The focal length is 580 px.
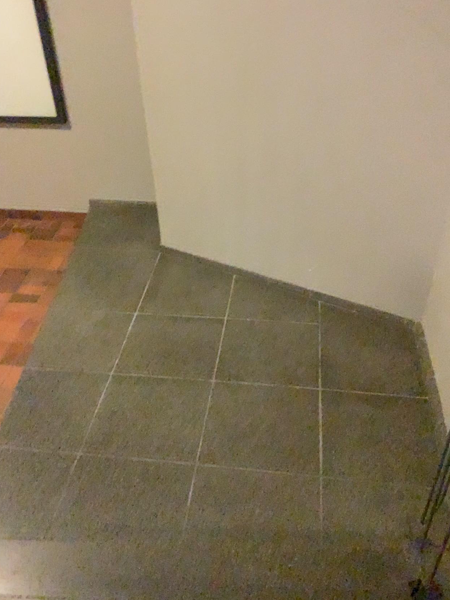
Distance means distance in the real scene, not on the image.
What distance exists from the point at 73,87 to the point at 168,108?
3.74 ft

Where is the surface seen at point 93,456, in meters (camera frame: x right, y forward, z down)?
(-0.64, 2.78, 0.76)

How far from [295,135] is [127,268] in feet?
5.09

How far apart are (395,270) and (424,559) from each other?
160 cm

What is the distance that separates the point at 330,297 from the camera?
363 centimetres

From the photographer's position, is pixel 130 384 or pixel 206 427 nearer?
pixel 206 427

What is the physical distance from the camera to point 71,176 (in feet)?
15.4

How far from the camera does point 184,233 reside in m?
4.00

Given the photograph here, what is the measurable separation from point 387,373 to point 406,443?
46cm

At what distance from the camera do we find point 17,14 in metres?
3.96

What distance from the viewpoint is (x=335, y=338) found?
339 centimetres

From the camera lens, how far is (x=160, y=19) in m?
3.19

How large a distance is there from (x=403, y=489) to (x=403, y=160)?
5.23ft

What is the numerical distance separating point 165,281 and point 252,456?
1529 millimetres

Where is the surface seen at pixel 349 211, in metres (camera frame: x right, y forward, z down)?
(0.70, 3.24, -0.50)

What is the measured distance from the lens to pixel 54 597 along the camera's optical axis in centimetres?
201

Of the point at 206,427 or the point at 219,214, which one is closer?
the point at 206,427

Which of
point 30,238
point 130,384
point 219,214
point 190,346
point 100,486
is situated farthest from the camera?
point 30,238

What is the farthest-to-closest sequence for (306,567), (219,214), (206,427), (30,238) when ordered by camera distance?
1. (30,238)
2. (219,214)
3. (206,427)
4. (306,567)

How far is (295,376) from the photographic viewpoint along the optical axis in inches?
125

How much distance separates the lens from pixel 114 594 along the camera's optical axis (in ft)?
6.63

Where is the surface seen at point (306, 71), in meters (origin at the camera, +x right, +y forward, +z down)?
(0.41, 2.92, -1.17)

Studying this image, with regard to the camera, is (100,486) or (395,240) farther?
(395,240)
